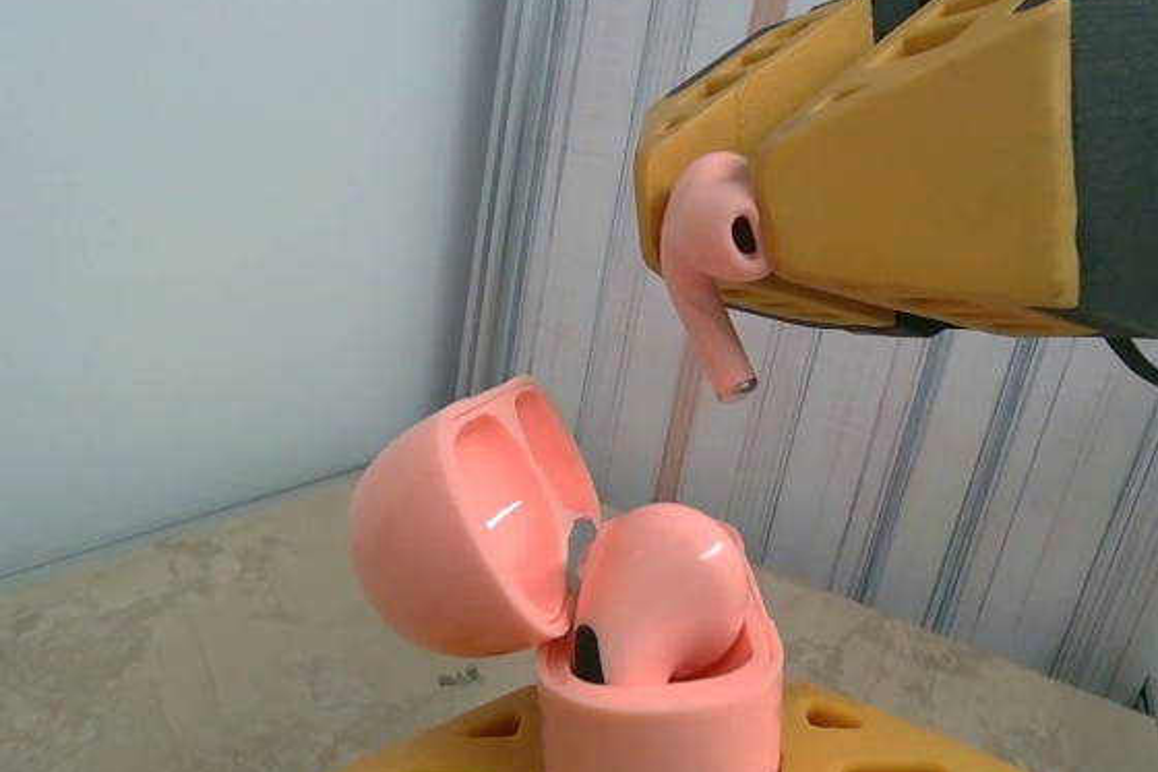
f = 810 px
what's the camera-frame offset from the seated earbud at [664, 599] to the lid at [470, 501] (left/right, up/down, forward/back)?
left 1.6 cm / up 0.8 cm / back 0.0 cm

If the robot picked up the salmon-pink charging case at [658, 770], would it need to carry it left or right to reach the lid at [470, 501]?
left

If the robot picked up the tiny salmon-pink stemmed earbud at [710, 222], which way would it have to carry it in the image to reach the salmon-pink charging case at [658, 770], down or up?
down

In the frame, is the tiny salmon-pink stemmed earbud at [710, 222] to the right or to the left of the lid at [470, 501]?
right

Can you confirm whether the lid at [470, 501] is narrower than 1 cm? (yes/no)
no

If the gripper picked up the tiny salmon-pink stemmed earbud at [710, 222], would it bring it closer to the camera or farther from the camera to place it at the salmon-pink charging case at [658, 770]?
closer

